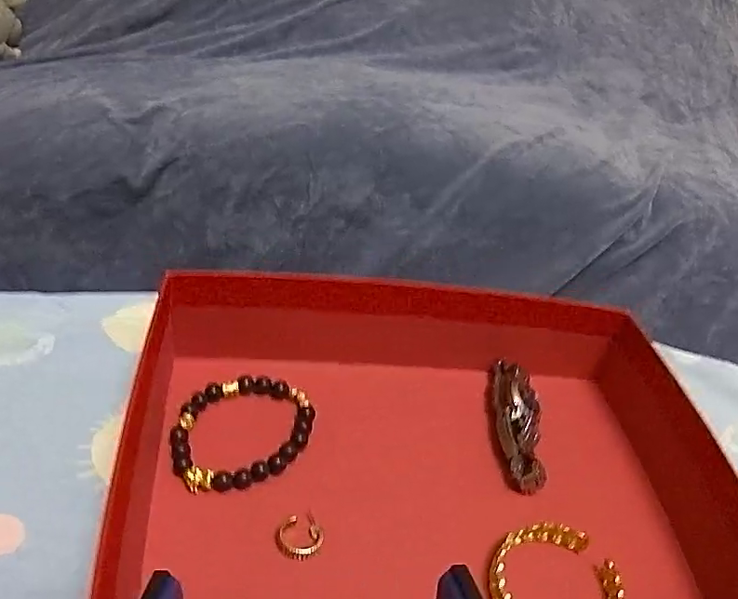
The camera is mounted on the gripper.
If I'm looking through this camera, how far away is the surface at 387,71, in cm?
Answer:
92.0 cm.
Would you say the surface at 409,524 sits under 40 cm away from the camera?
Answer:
Yep.
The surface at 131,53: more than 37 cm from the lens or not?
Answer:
Yep.
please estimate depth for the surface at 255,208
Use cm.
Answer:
71.5 cm.
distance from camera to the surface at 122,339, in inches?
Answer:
11.1 in.
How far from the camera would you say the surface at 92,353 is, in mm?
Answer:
269 mm.
